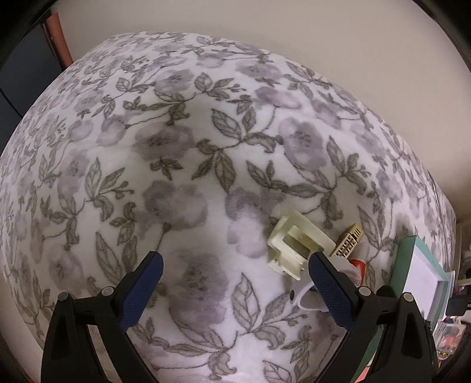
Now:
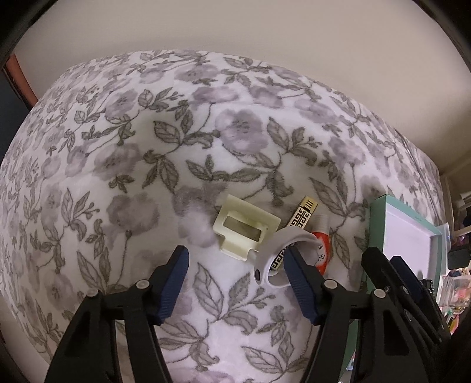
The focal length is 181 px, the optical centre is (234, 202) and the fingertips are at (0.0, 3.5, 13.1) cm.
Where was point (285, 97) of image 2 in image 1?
[343, 118]
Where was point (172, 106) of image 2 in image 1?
[233, 98]
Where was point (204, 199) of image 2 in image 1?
[260, 207]
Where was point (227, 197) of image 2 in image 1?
[293, 211]
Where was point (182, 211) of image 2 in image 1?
[235, 214]
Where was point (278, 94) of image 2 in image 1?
[337, 114]
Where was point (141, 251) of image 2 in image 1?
[178, 248]
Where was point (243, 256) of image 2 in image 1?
[296, 274]
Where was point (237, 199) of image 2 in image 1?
[299, 214]
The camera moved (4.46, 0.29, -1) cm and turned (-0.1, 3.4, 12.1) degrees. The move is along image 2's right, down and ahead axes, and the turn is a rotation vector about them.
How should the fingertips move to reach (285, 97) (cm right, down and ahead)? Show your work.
Same point in image 1: (343, 118)
Lens distortion: too large to triangulate
Depth by eye ≈ 23.6 cm
Right of the camera ≈ 7.7 cm
Down from the camera ≈ -16.1 cm
From the fingertips = (right, down, depth) - fingertips = (7.7, -16.1, 23.6) - (0.0, 3.5, 13.1) = (7.7, -19.6, 10.5) cm
If I closed now, would that point be between the fingertips? no
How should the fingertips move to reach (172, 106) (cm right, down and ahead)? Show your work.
Same point in image 1: (233, 98)
Lens distortion: too large to triangulate
Depth by eye ≈ 21.7 cm
Right of the camera ≈ -8.8 cm
Down from the camera ≈ -13.5 cm
From the fingertips = (right, down, depth) - fingertips = (-8.8, -13.5, 21.7) - (0.0, 3.5, 13.1) = (-8.8, -17.0, 8.6) cm
If I closed now, would that point be between the fingertips? no
